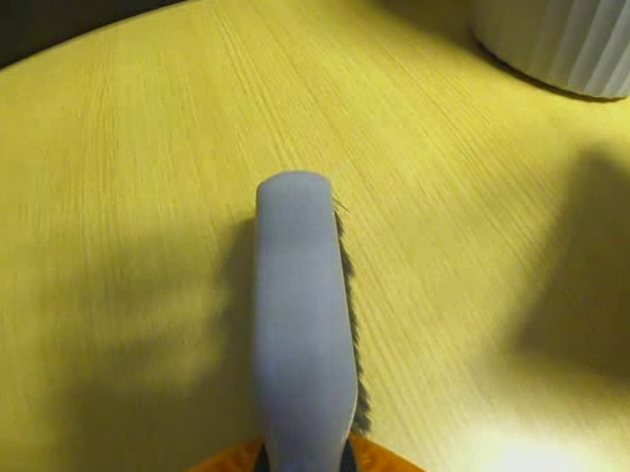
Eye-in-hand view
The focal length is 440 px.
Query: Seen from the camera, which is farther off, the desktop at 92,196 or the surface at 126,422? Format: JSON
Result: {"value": "desktop at 92,196"}
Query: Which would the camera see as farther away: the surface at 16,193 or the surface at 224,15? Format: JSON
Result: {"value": "surface at 224,15"}
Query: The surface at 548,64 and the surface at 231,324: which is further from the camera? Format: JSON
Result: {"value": "surface at 548,64"}
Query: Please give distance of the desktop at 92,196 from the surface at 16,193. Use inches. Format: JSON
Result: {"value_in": 2.8}
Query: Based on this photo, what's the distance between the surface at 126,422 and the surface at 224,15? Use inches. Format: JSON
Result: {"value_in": 14.9}
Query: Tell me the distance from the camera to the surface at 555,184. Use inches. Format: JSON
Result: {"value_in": 8.7}
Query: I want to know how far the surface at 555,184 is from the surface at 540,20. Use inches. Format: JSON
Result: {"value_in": 5.2}
